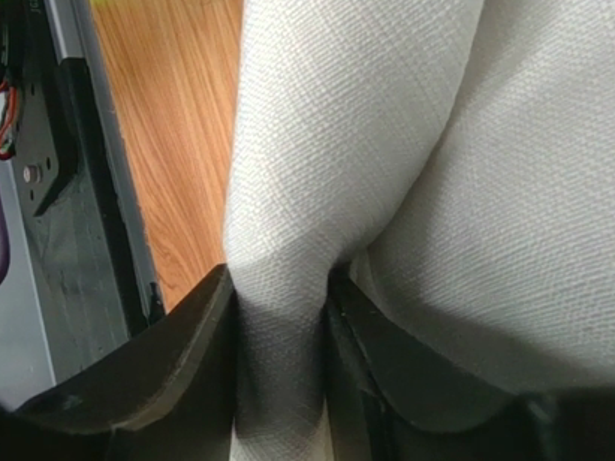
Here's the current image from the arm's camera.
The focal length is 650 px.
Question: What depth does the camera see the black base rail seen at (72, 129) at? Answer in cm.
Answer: The camera is 29.6 centimeters from the black base rail seen at (72, 129).

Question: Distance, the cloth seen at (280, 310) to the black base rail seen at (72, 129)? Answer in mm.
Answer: I'd say 211 millimeters.

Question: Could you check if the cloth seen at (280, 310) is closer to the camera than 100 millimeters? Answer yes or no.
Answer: No.

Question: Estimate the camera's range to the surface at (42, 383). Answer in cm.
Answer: It's 38.3 centimeters away.

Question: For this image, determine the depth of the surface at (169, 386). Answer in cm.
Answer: Maybe 7.7 centimeters.

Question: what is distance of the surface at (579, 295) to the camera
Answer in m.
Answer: 0.104 meters.

